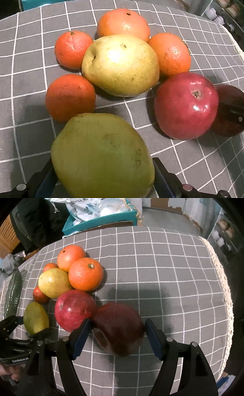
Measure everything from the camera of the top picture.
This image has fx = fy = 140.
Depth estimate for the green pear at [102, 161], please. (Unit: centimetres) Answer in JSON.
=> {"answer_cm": 6.6}
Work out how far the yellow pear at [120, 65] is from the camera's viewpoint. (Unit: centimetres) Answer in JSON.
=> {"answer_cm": 10.6}
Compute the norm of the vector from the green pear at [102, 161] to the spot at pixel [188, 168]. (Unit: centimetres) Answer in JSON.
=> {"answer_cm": 12.6}
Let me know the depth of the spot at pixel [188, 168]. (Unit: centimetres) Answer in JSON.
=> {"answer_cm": 14.0}
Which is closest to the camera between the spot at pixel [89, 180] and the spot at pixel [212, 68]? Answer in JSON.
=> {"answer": "spot at pixel [89, 180]"}
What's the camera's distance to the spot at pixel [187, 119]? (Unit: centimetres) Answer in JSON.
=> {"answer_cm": 11.5}
